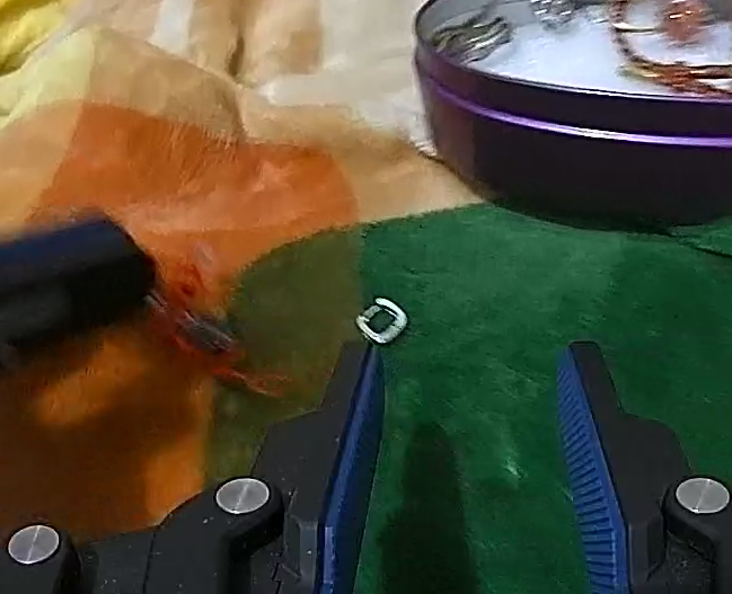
Input: Which of point <423, 158> or point <196, 388> is the shorter distance from the camera?
Output: point <196, 388>
Input: Which of point <139, 522> or point <214, 256> is the shorter distance from the camera?
Output: point <139, 522>
Input: Which of point <193, 132> or point <131, 396> is the shorter distance from the camera?
Output: point <131, 396>
Input: Length of the straight line joining point <214, 256> and point <423, 158>, in inches?
Output: around 2.5 in
Input: If I'm looking through this camera, how far away is point <0, 301>, in inches?
Output: around 4.6 in
Input: Tell me the distance between point <193, 132> and point <139, 522>. Use inches.
Output: around 4.8 in
Input: Point <131, 396> from point <196, 388>, distance, in inches?
Output: around 0.6 in
